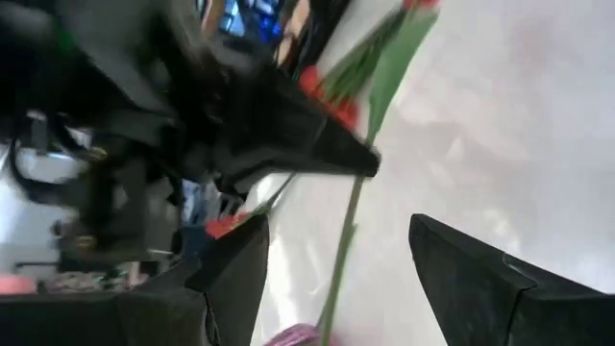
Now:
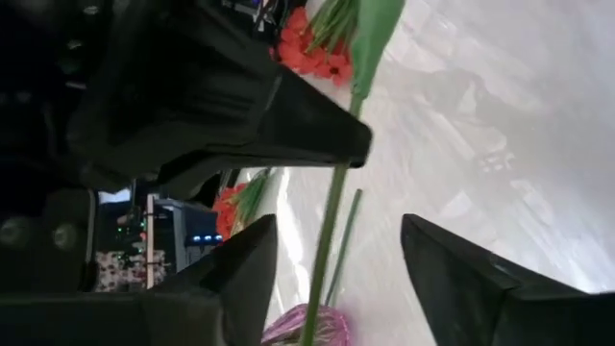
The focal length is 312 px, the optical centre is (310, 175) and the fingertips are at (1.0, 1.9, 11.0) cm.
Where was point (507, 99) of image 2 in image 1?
[487, 145]
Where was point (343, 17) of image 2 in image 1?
[351, 79]
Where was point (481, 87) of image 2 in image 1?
[467, 136]
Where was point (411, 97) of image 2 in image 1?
[408, 143]
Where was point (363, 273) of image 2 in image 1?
[355, 303]
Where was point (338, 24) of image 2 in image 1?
[346, 84]
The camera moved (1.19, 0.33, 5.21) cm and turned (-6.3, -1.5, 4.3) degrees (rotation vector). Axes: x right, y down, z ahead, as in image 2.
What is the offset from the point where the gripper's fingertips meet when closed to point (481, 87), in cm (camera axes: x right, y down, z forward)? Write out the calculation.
In image 1: (467, 136)
Lens distortion: small
With the camera's turn undone = (467, 136) rotated by (6.3, 1.5, -4.3) degrees = (476, 87)
Shift in x = 476 - 481 = -5 px, too small to triangulate
Depth ≈ 18.2 cm
Right of the camera = (x - centre x) * depth / focal length = (481 - 310) * 18.2 / 312 = 10.0 cm
Down from the camera = (y - centre y) * depth / focal length = (87 - 175) * 18.2 / 312 = -5.1 cm
From the fingertips = (right, down, depth) - fingertips = (10.0, -5.1, 18.2) - (1.0, 1.9, 11.0) = (9.0, -7.0, 7.2) cm
Is that point where the fingertips would close? no
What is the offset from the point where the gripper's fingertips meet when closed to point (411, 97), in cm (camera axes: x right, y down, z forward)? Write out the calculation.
In image 1: (408, 143)
Lens distortion: small
With the camera's turn undone = (408, 143) rotated by (6.3, 1.5, -4.3) degrees = (415, 100)
Shift in x = 415 - 411 = 4 px, too small to triangulate
Depth ≈ 22.9 cm
Right of the camera = (x - centre x) * depth / focal length = (411 - 310) * 22.9 / 312 = 7.4 cm
Down from the camera = (y - centre y) * depth / focal length = (97 - 175) * 22.9 / 312 = -5.7 cm
From the fingertips = (right, down, depth) - fingertips = (7.4, -5.7, 22.9) - (1.0, 1.9, 11.0) = (6.4, -7.6, 11.9) cm
Is that point where the fingertips would close? no
